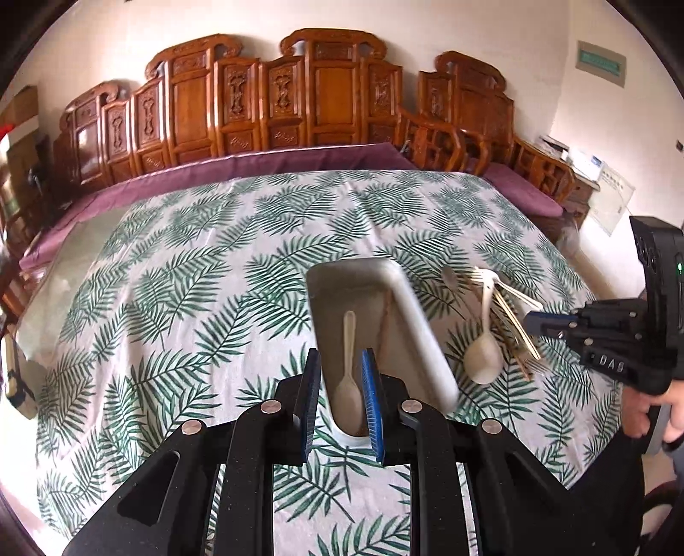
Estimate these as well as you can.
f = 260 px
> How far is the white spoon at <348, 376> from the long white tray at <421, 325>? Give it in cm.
around 9.8 centimetres
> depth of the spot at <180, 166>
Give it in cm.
around 98.8 centimetres
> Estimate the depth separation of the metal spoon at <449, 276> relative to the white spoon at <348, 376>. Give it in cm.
around 11.8 centimetres
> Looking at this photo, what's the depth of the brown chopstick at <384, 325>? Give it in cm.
around 33.0 centimetres
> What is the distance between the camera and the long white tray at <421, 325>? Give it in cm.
around 28.4 centimetres
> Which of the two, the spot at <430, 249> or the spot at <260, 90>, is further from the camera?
the spot at <260, 90>
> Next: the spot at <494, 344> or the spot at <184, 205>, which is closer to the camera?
the spot at <494, 344>
